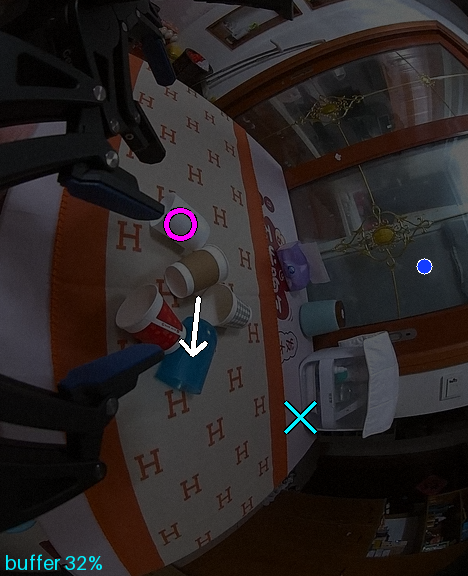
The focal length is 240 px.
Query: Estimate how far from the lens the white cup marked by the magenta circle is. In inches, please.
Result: Its depth is about 14.2 in.
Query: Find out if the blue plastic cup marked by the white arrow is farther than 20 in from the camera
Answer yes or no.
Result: no
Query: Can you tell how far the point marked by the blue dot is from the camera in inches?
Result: Approximately 24.9 in.
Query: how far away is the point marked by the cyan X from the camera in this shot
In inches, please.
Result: Around 26.0 in.
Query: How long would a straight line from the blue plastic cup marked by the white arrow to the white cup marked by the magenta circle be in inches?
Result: Around 7.7 in.
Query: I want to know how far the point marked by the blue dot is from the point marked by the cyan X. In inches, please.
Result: Roughly 25.6 in.
